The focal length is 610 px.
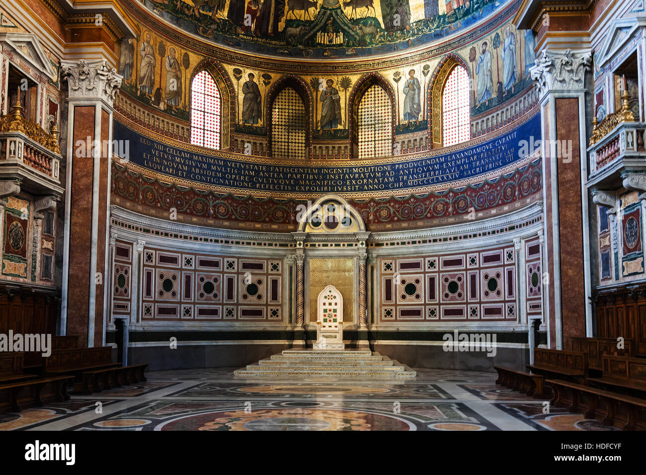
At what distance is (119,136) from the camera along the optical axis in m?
23.0

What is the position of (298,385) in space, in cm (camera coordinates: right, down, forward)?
(-77, 461, 1894)

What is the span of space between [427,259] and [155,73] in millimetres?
14305

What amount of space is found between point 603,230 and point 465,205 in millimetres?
9115

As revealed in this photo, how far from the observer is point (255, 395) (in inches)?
640

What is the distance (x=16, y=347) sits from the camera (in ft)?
55.4

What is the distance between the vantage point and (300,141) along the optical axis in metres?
30.3

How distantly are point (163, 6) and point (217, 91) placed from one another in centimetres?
458

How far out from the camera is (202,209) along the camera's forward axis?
89.4 feet

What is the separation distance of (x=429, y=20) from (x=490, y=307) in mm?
13571

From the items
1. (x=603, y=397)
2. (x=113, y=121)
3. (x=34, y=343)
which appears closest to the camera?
(x=603, y=397)

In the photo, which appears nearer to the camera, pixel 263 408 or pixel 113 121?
pixel 263 408

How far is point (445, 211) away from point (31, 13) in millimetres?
17729

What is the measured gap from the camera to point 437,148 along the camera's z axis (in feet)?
92.0

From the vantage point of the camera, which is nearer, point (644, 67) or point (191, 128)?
point (644, 67)

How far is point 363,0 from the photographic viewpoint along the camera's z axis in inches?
1171

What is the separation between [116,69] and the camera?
70.8 ft

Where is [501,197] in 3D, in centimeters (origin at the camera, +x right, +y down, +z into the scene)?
(728, -161, 2480)

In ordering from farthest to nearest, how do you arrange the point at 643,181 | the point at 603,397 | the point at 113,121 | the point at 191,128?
1. the point at 191,128
2. the point at 113,121
3. the point at 643,181
4. the point at 603,397

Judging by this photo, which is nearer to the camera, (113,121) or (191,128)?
(113,121)

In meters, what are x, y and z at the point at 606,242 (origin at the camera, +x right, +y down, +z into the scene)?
(8.14, 0.14, 17.48)

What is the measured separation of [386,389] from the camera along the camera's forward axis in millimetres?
17797

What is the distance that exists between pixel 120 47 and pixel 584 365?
62.9ft
